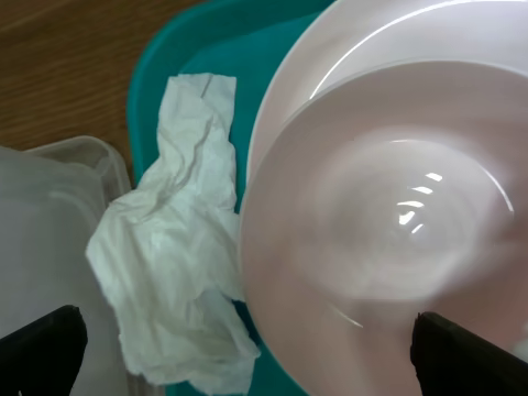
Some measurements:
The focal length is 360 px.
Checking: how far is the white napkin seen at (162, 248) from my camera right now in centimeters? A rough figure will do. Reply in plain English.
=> 16 centimeters.
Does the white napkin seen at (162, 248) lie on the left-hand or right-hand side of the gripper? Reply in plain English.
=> That's left.
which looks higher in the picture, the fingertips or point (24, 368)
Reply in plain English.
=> In the picture, the fingertips appear higher than point (24, 368).
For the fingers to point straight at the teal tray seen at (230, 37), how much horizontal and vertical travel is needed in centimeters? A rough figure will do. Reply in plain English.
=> Go 1 centimeter left and 7 centimeters up.
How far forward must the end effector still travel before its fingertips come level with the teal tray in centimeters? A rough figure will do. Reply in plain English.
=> 13 centimeters.
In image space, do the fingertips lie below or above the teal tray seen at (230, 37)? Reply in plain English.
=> The fingertips appear below the teal tray seen at (230, 37) in the picture.
